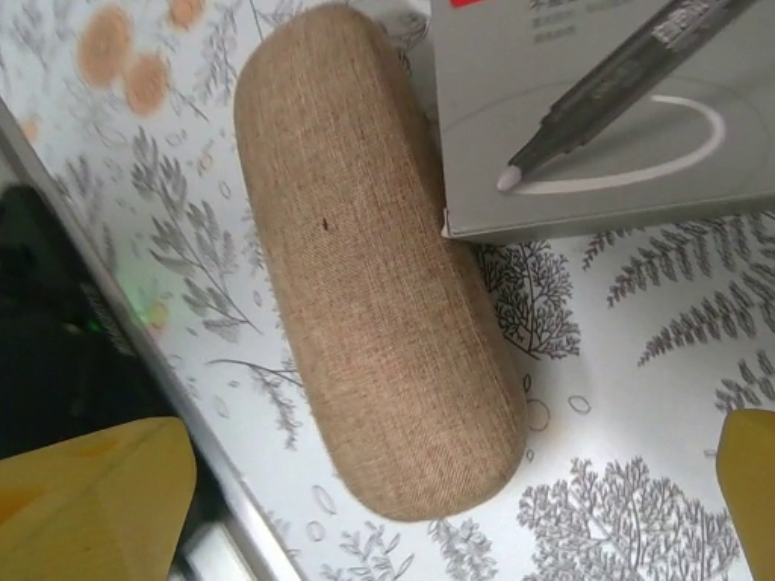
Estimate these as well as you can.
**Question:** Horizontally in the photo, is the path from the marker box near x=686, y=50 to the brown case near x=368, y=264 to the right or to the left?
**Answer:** left

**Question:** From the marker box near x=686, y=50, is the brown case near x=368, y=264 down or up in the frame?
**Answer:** down

